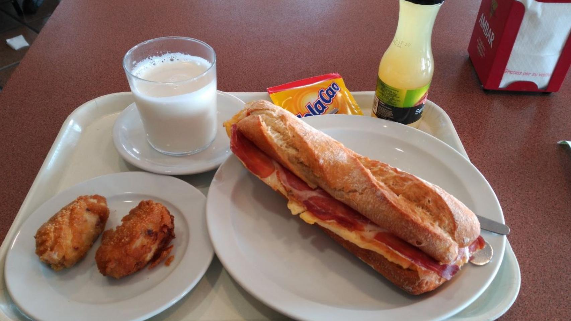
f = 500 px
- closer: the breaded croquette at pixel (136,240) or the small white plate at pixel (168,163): the breaded croquette
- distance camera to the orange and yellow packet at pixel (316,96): 0.537 m
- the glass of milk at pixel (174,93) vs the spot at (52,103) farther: the spot at (52,103)
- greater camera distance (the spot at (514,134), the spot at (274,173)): the spot at (514,134)
